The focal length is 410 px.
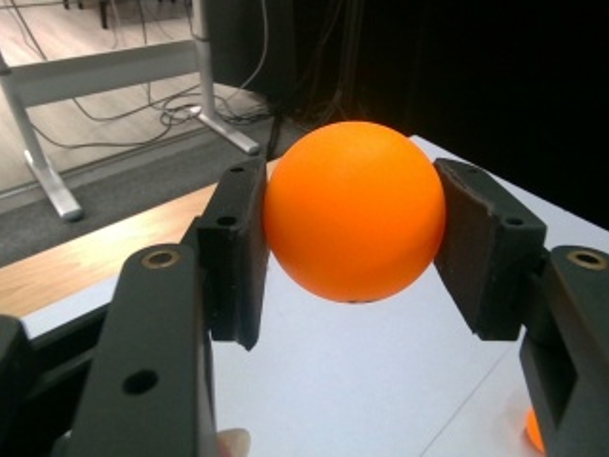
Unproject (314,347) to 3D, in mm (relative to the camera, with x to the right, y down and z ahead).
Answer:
(9, 102, 356)

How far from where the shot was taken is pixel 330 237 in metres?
0.092

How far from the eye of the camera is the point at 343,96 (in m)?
1.651

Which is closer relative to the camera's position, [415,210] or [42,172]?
[415,210]

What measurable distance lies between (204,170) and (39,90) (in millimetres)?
660

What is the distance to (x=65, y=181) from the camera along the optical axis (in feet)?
5.573

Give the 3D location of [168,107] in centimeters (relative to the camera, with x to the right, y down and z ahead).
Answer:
(-73.2, -65.4, 226.3)

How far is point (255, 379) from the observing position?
0.330 metres

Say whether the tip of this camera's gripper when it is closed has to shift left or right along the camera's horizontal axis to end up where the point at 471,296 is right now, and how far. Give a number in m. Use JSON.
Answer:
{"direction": "right", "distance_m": 0.026}

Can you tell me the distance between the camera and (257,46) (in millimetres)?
1906

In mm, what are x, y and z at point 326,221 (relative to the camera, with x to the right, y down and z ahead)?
(5, -1, 92)

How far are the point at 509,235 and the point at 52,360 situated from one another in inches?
3.30

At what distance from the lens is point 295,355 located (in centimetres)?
34.8

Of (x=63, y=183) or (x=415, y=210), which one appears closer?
(x=415, y=210)

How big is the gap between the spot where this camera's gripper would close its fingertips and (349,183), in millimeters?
16

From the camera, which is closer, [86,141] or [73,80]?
[73,80]

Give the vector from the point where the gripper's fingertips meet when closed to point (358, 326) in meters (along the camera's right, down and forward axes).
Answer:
(0.040, 0.094, 0.267)

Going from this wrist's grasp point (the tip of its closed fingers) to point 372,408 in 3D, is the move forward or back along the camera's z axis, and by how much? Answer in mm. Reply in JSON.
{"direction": "forward", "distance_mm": 208}

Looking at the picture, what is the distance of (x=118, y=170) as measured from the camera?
5.881ft

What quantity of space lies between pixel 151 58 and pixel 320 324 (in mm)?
1766

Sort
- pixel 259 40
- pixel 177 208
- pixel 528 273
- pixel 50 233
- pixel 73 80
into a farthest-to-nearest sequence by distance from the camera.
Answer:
1. pixel 259 40
2. pixel 73 80
3. pixel 50 233
4. pixel 177 208
5. pixel 528 273

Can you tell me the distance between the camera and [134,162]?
184.4 cm

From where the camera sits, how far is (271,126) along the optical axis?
2187 mm

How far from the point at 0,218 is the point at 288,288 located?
153.4 cm

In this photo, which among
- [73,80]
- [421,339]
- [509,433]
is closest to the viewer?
[509,433]

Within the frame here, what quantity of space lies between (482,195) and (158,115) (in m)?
2.336

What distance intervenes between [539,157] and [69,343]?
1.397 meters
